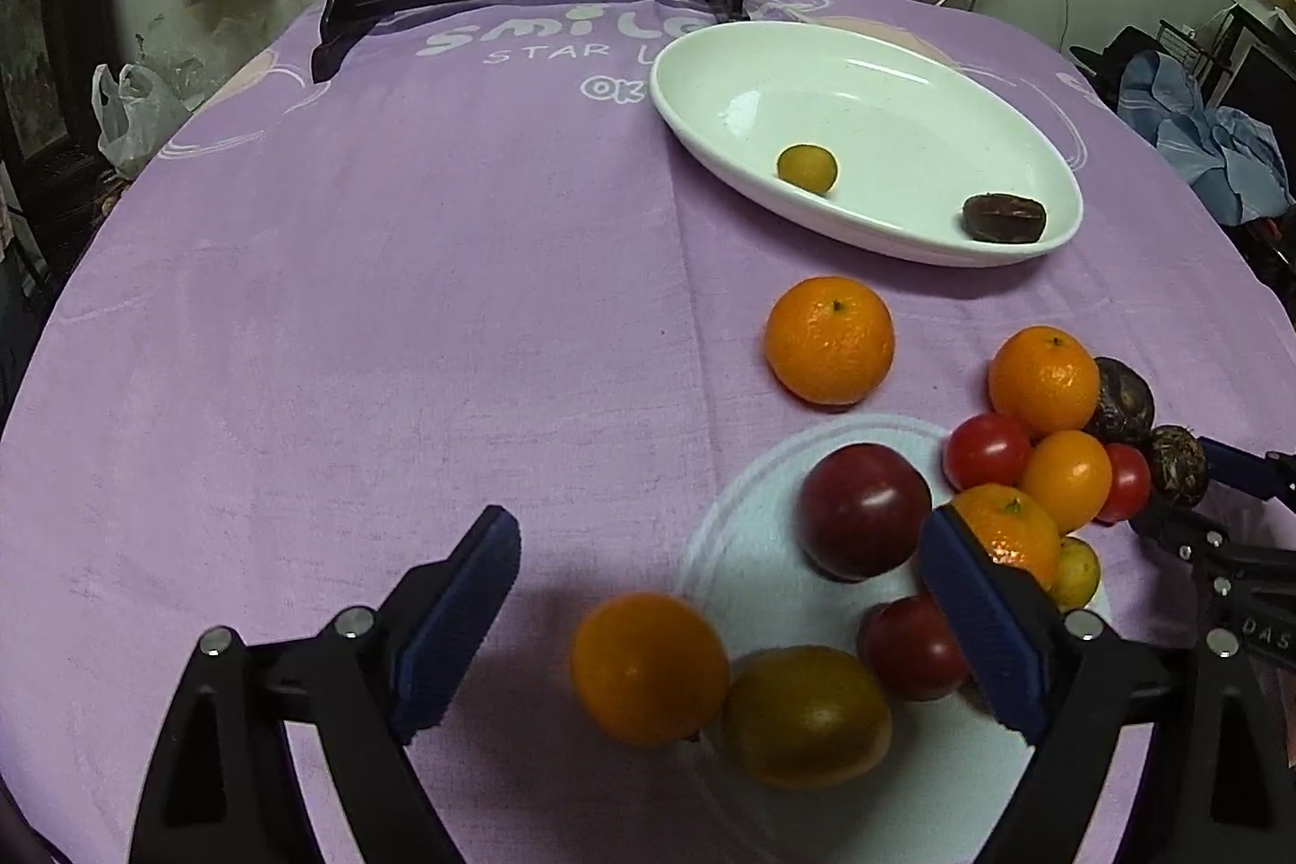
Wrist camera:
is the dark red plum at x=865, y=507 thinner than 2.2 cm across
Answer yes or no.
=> no
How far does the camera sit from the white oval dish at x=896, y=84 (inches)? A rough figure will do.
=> 14 in
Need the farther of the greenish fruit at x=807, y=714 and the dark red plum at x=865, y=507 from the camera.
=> the dark red plum
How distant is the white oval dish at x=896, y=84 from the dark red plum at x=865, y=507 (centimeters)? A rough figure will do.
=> 33 cm
